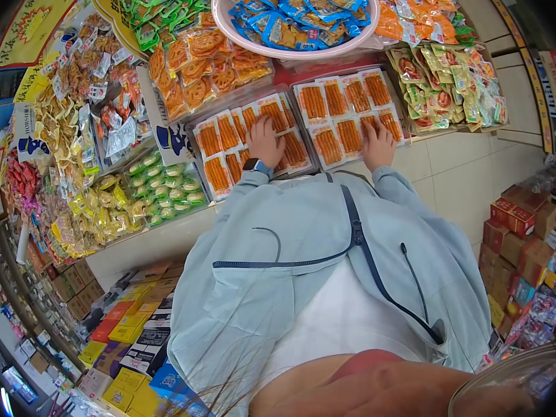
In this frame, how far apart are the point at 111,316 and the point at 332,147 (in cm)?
160.1

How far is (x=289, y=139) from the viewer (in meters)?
0.569

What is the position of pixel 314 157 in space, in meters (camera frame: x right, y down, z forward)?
(0.098, -0.136, 0.559)

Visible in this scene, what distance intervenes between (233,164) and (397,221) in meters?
0.443

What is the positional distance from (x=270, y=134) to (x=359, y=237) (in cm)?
38.1

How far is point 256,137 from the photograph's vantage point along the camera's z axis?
52.0cm

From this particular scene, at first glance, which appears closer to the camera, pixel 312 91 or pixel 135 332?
pixel 312 91

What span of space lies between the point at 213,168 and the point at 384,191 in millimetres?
448

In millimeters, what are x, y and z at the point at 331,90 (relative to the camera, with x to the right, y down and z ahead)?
(143, -315, 497)

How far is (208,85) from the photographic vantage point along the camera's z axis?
1.338 ft

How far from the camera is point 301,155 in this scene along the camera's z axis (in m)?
0.578

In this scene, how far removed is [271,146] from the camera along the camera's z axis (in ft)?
1.687

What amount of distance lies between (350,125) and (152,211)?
2.237ft

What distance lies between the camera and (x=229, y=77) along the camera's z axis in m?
0.407

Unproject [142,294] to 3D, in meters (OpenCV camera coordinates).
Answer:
(-0.960, 0.607, 1.220)

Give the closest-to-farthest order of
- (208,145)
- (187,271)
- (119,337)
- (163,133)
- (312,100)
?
(187,271), (163,133), (312,100), (208,145), (119,337)

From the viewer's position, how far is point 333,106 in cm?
51.4

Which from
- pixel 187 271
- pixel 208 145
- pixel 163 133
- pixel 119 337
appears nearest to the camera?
pixel 187 271

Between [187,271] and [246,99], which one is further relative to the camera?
[246,99]

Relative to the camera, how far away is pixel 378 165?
52.4 centimetres

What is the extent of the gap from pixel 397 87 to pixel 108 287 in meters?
3.129

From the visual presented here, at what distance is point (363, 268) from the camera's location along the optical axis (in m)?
0.203

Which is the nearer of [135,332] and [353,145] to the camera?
[353,145]
